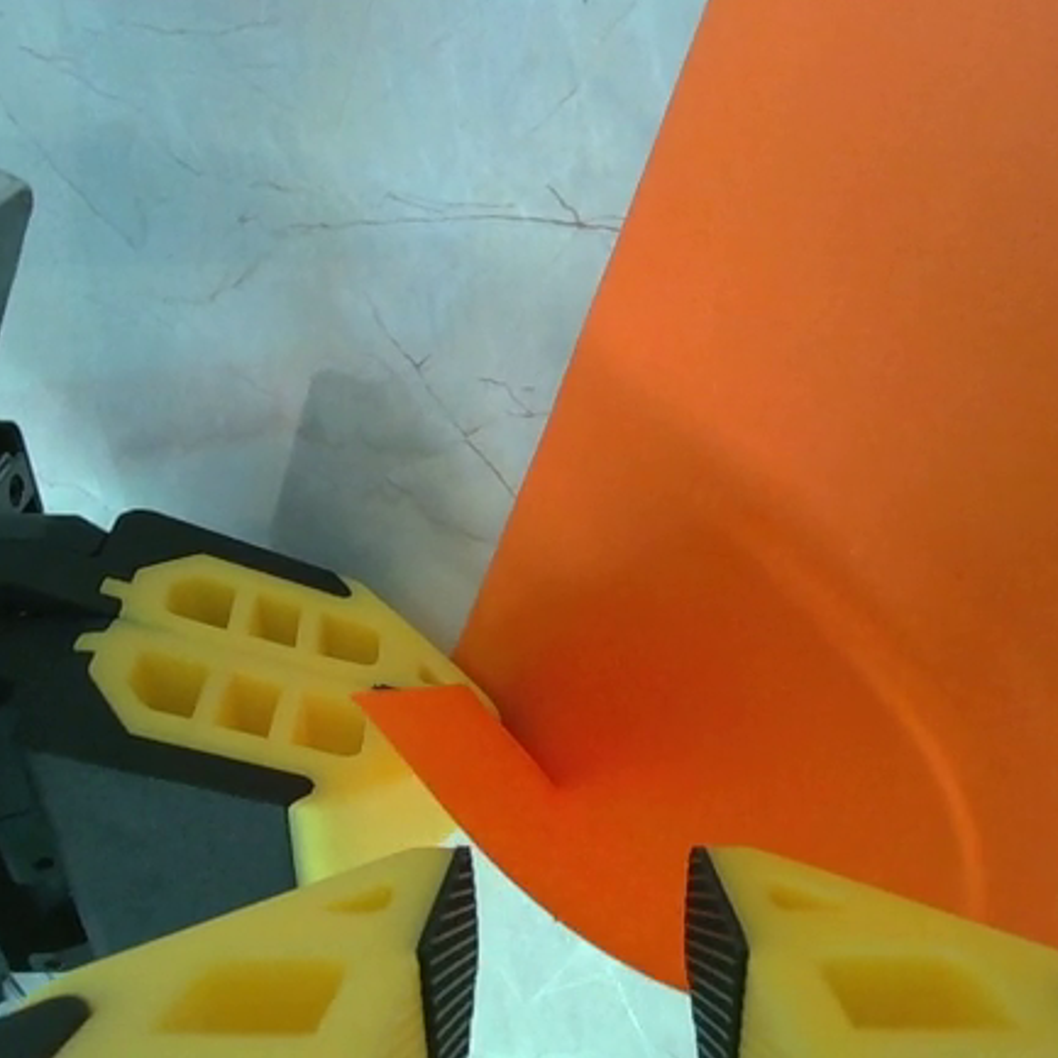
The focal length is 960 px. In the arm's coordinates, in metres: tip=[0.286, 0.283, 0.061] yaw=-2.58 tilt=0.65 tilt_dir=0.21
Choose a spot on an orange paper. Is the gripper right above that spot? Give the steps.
Orange paper: at (927, 572)
Where the gripper would land: (787, 715)
Offset right in the picture ≈ 0.017 m
Offset up in the picture ≈ 0.023 m
Picture right, in the arm's axes = (cos(yaw), sin(yaw)) = (cos(-2.58), sin(-2.58)) = (-0.846, -0.533)
Picture up, in the arm's axes = (-sin(yaw), cos(yaw)) = (0.533, -0.846)
Move = offset right * picture right + offset up * picture up = 0.017 * (-0.846, -0.533) + 0.023 * (0.533, -0.846) = (-0.002, -0.029) m
Goal = tip + move = (0.286, 0.283) + (-0.002, -0.029) = (0.284, 0.254) m
Length of the move = sqrt((-0.002)^2 + (-0.029)^2) = 0.029 m
Lined up (within 0.02 m)? 0.029 >= 0.02, so no
